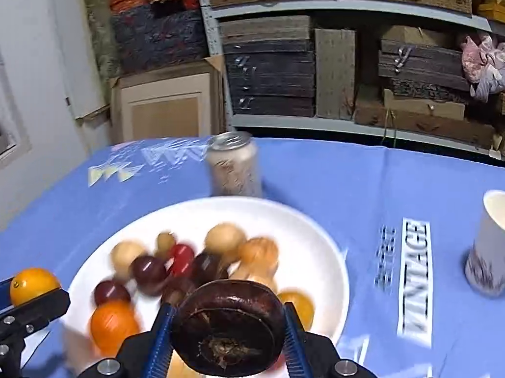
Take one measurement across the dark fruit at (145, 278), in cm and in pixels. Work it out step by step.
Real span ≈ 3.5 cm
Opposite edges: (141, 291), (154, 256)
Apparent span = √((154 - 141)² + (291 - 256)²) = 37 px
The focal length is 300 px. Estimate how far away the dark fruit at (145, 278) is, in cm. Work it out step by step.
Distance = focal length · real span / apparent span = 300 · 3.5 / 37 = 28.4 cm
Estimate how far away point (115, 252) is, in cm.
29.8
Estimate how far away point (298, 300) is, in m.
0.21
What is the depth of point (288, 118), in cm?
124.6
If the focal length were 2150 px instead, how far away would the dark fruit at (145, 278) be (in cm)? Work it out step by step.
Distance = focal length · real span / apparent span = 2150 · 3.5 / 37 = 203.4 cm
